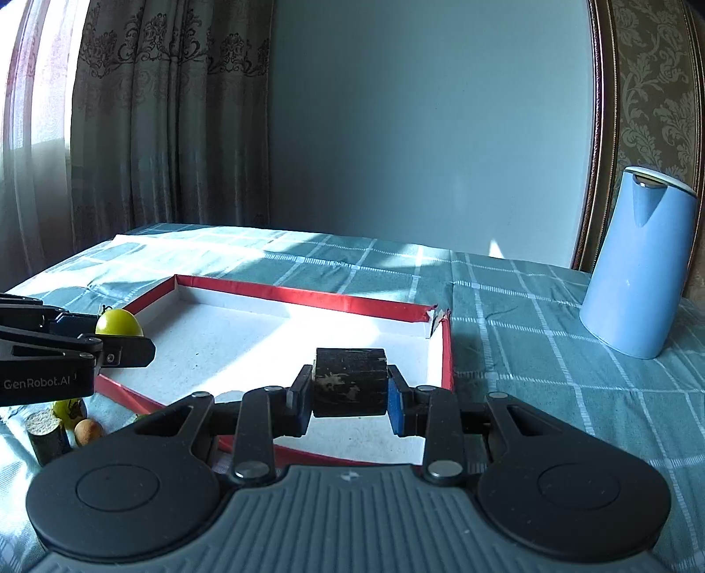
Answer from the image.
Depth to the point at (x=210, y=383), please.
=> 25.3cm
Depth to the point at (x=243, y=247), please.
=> 57.5cm
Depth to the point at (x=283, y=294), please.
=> 35.0cm
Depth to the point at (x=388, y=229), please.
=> 116.6cm
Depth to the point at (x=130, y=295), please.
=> 38.1cm
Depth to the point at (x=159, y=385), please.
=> 24.1cm
